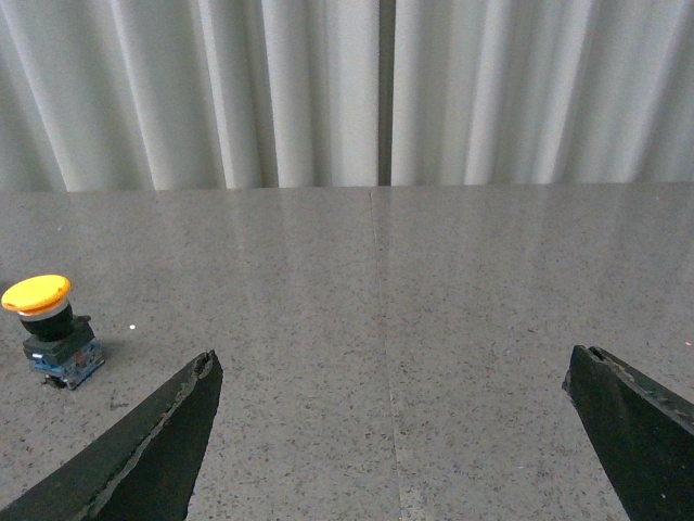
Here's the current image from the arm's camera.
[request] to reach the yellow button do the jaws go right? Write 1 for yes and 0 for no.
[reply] 0
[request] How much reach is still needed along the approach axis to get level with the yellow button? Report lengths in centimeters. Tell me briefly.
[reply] 15.4 cm from the fingertips.
